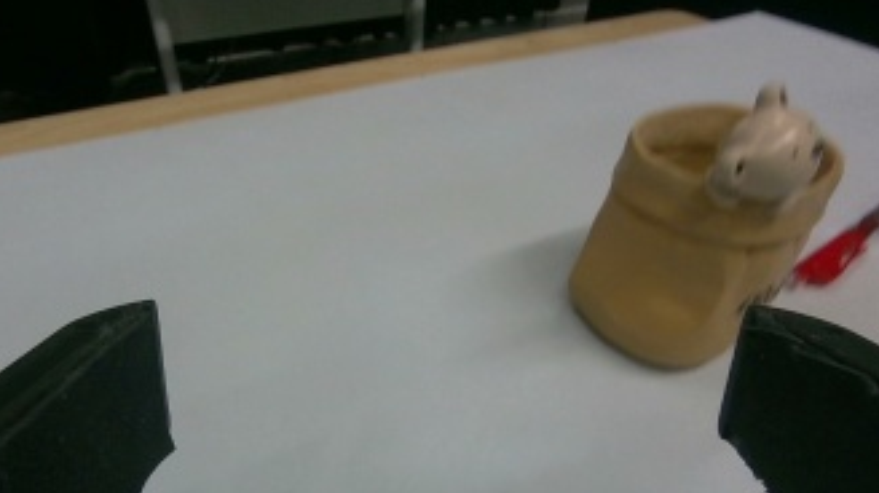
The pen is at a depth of 0.29 m.
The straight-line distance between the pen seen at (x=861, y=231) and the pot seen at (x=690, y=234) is 0.17 m.
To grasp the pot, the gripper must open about 0.07 m.
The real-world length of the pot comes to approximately 0.10 m.
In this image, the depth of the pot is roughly 0.19 m.
